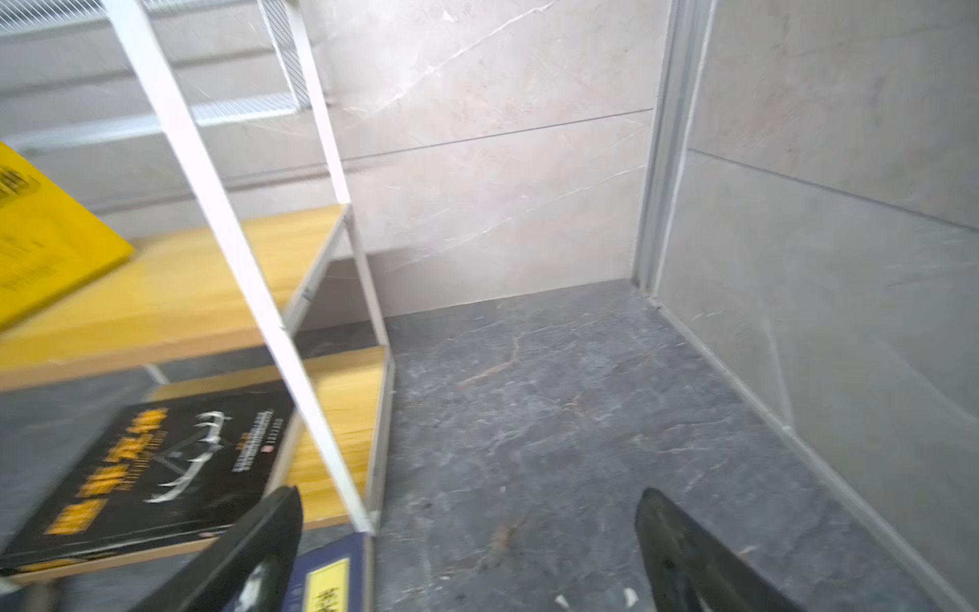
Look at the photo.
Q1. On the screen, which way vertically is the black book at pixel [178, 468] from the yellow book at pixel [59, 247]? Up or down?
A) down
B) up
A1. A) down

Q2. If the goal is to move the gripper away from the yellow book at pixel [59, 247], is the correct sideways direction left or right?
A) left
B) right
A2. B) right

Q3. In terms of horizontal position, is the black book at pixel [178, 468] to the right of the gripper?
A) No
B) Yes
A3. A) No

